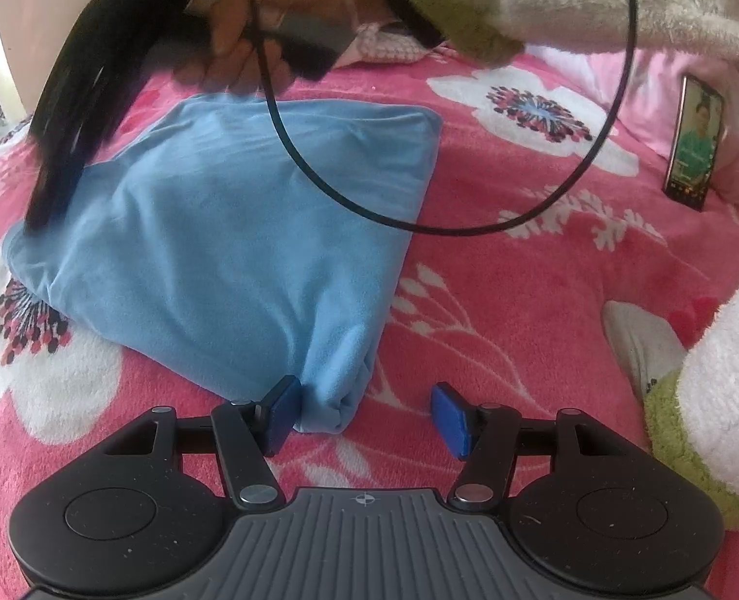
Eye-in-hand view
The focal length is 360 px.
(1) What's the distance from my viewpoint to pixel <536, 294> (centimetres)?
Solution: 20.8 cm
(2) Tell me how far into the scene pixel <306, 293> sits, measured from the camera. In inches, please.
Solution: 7.0 in
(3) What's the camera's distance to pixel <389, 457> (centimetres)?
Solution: 14.9 cm
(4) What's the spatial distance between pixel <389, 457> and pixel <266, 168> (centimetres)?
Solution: 19.5 cm
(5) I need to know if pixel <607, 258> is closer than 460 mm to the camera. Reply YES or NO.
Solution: YES
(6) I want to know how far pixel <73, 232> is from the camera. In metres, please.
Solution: 0.196 m
